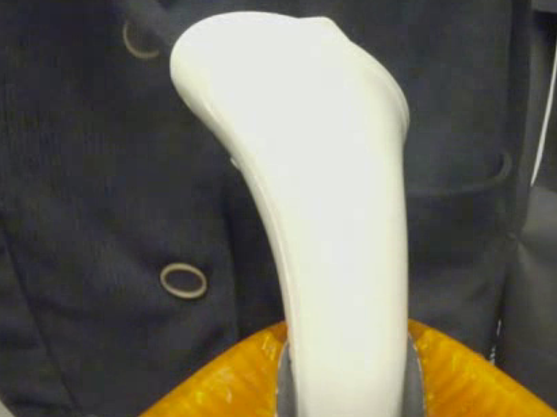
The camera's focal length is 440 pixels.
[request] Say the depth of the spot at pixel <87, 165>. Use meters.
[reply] Depth: 0.168 m.
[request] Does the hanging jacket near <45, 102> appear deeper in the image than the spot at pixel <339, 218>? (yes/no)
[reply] Yes.
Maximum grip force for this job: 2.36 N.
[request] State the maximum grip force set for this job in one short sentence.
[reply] The maximum grip force is 2.36 N.
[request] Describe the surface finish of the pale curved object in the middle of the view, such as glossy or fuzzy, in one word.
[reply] Glossy
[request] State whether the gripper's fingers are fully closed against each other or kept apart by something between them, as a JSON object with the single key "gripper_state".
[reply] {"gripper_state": "kept apart by an object between them"}
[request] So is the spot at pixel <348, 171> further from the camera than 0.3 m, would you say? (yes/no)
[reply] No.
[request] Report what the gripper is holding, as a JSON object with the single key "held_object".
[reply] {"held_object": "white handheld device with a curved head, possibly a garment steamer"}
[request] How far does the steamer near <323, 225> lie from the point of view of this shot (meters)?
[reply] It's about 0.120 m away.
